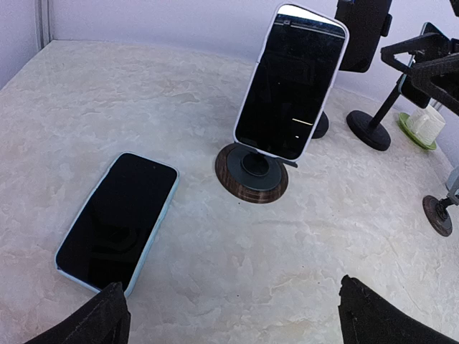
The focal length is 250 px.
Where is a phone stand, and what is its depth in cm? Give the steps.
Position in the image: (255, 177)
Endpoints: (216, 161), (285, 189)
Size in the image = sqrt((285 - 216)^2 + (189 - 161)^2) = 74 px
Actual size: about 9.0 cm
Depth = focal length * actual size / size in the image = 250 * 9.0 / 74 = 30.4 cm
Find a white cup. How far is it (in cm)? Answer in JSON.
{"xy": [426, 123], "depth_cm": 52.0}
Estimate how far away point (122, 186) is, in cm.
23.8
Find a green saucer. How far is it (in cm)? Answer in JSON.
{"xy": [404, 116], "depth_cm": 60.3}
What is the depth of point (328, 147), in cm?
40.0
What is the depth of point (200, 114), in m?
0.36
